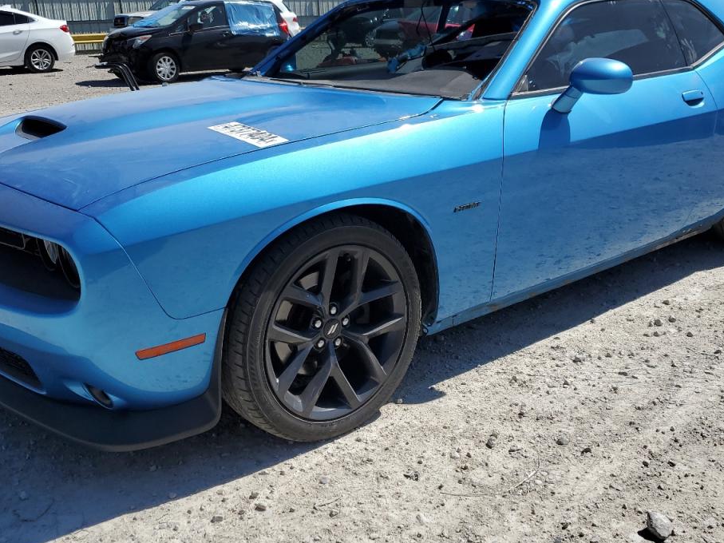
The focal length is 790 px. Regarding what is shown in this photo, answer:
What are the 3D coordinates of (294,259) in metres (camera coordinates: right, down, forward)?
(-0.21, -0.04, 2.50)

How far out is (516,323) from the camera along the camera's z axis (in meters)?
3.81

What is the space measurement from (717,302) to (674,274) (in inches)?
16.9

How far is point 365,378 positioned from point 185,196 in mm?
1000

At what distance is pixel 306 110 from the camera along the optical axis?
3.02 m

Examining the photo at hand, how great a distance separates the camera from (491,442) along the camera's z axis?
281 centimetres

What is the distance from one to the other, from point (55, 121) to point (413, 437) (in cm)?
176

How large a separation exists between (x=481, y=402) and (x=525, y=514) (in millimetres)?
698

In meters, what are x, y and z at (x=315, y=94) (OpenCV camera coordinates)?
(-0.20, -0.75, 3.35)

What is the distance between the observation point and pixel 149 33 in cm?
1400

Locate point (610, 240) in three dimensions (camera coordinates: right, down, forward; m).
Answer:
(1.11, -0.14, 3.53)

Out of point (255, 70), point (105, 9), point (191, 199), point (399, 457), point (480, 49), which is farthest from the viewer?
point (105, 9)

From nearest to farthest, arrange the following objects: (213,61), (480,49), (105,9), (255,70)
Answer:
(480,49)
(255,70)
(213,61)
(105,9)

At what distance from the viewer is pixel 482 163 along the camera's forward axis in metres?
2.91

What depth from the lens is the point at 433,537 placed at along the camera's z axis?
234cm

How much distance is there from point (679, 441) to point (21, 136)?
262 cm

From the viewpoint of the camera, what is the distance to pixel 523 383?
3227 millimetres

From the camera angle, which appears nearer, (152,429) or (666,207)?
(152,429)

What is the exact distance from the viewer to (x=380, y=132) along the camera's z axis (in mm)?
2731

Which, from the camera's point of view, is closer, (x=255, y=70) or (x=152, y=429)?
(x=152, y=429)

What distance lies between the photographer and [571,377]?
3273 mm

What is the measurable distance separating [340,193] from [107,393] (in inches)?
36.6

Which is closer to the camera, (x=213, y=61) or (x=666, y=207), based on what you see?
(x=666, y=207)
